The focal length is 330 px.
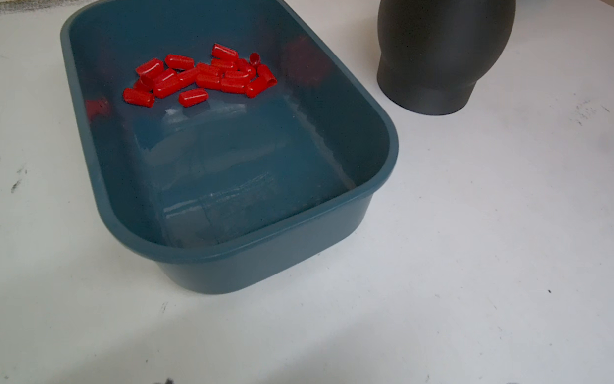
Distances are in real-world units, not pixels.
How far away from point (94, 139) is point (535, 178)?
322 millimetres

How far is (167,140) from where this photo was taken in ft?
0.92

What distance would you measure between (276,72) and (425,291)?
0.23 meters

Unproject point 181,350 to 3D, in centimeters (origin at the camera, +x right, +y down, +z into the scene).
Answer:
(-6.8, 8.3, 18.6)

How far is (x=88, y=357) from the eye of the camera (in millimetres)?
184

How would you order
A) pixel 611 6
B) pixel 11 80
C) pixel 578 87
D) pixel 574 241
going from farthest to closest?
pixel 611 6, pixel 578 87, pixel 11 80, pixel 574 241

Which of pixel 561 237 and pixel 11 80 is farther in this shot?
pixel 11 80

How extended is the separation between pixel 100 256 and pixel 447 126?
296mm

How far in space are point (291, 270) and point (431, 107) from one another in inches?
7.99

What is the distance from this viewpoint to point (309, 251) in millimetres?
205

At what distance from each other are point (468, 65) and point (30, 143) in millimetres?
354

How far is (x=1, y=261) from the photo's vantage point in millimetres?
218

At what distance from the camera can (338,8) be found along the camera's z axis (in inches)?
17.59

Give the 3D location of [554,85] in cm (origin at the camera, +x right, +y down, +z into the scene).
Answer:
(28.3, -11.3, 35.9)

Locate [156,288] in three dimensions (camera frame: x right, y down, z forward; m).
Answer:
(-0.090, 0.056, 0.207)

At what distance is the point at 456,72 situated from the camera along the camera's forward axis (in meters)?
0.28

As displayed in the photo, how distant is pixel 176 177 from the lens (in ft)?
0.85

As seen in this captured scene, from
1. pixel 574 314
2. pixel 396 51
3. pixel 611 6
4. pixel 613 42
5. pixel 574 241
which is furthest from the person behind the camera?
pixel 611 6

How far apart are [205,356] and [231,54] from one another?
0.25 metres

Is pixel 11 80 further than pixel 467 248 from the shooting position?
Yes

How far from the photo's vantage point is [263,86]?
0.32 m

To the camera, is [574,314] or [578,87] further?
[578,87]

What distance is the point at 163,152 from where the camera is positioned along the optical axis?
0.897 feet
